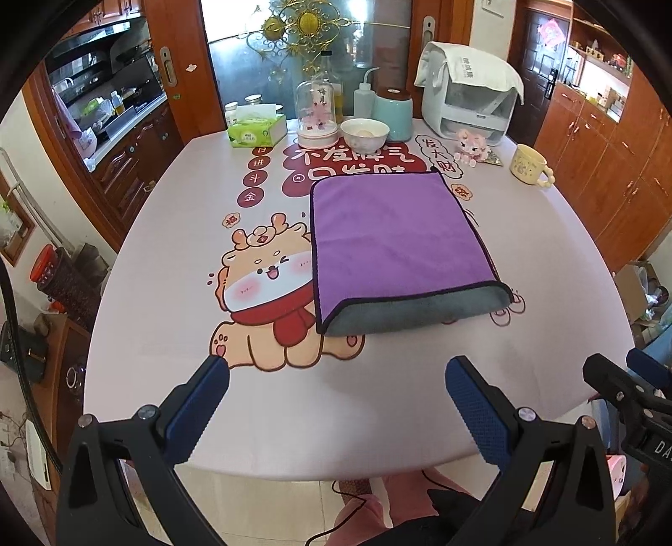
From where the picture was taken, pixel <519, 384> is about twenty-eight centimetres away.
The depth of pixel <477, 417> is eight centimetres.
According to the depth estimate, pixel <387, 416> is twenty-seven centimetres from the camera.
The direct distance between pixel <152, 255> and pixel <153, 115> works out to one hundred seventy centimetres.
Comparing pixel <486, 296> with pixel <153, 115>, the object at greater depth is pixel <153, 115>.
